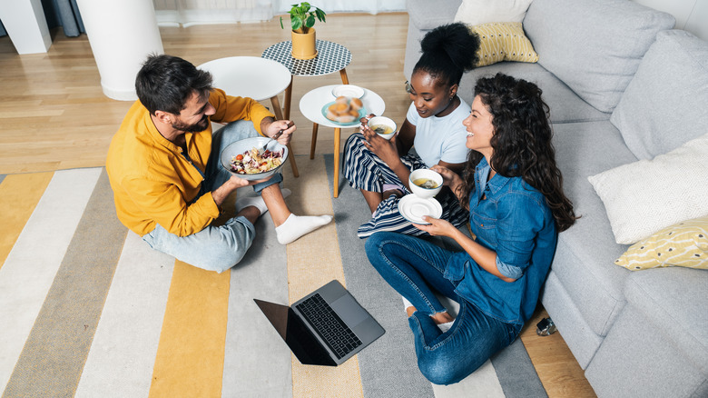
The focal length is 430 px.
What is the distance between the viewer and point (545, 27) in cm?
239

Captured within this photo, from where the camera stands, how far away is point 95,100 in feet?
9.80

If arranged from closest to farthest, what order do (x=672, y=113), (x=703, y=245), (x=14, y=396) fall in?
(x=703, y=245) < (x=14, y=396) < (x=672, y=113)

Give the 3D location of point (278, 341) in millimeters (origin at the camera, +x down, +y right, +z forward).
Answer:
(539, -288, 1619)

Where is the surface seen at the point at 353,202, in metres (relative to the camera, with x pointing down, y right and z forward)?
(0.02, 0.00, 2.24)

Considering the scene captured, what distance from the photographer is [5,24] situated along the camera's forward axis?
130 inches

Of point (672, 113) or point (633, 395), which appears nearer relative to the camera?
point (633, 395)

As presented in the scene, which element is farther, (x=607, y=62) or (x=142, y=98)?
(x=607, y=62)

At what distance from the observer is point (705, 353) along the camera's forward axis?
3.38ft

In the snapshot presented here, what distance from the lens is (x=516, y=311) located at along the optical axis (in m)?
1.44

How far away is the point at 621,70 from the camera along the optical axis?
2.02 meters

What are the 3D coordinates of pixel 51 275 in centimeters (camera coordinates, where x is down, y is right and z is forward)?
(33, -128, 181)

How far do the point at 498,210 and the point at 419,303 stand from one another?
1.70ft

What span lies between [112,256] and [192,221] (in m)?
0.55

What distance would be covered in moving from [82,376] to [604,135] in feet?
7.64

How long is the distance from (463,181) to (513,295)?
18.3 inches

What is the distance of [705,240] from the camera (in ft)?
3.78

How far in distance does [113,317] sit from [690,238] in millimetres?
1971

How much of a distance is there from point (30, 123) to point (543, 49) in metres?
3.17

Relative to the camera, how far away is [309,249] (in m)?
1.98

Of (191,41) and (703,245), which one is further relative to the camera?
(191,41)

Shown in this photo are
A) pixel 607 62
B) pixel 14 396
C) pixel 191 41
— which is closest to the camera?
pixel 14 396

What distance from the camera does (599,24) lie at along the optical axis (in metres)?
2.08
